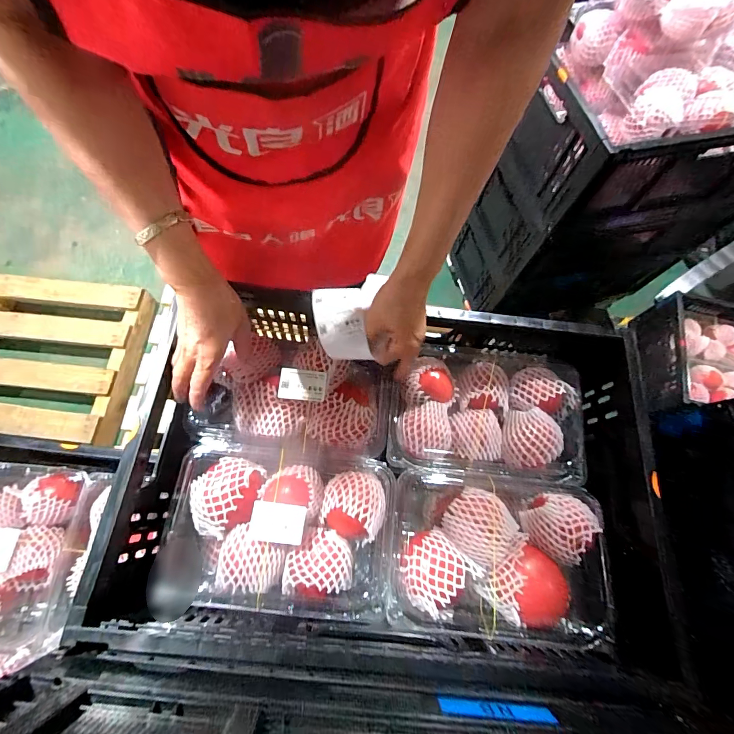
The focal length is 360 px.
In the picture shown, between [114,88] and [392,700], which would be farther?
[392,700]

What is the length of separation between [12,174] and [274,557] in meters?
1.870

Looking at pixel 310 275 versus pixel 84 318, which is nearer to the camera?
pixel 310 275

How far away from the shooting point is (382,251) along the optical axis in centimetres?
65.0

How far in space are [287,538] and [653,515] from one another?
40.9 cm

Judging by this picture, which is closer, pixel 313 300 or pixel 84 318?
pixel 313 300

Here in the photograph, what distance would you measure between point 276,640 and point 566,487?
1.305ft

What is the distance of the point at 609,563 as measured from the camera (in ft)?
1.443

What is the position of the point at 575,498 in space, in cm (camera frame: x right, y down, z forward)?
(26.8, 16.9, 46.8)

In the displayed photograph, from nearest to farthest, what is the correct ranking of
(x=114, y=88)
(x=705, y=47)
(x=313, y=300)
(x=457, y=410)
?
(x=114, y=88) < (x=313, y=300) < (x=457, y=410) < (x=705, y=47)

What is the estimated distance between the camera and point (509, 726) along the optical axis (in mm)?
303

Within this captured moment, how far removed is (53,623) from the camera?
0.573 m

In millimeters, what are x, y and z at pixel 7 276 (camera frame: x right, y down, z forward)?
(-1179, -298, 1197)

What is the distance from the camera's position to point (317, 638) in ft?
1.176

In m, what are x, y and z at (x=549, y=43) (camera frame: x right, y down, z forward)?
(0.133, -0.235, 0.265)

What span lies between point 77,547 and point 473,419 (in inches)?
26.02

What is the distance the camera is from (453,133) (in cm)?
31.9

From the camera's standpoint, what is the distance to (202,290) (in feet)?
1.178

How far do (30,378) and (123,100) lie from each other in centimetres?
116.7

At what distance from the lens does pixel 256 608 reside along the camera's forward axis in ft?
1.327

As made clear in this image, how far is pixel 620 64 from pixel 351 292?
72.5cm

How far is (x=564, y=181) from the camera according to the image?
0.720 meters

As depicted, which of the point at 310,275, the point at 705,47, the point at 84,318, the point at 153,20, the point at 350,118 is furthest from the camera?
the point at 84,318
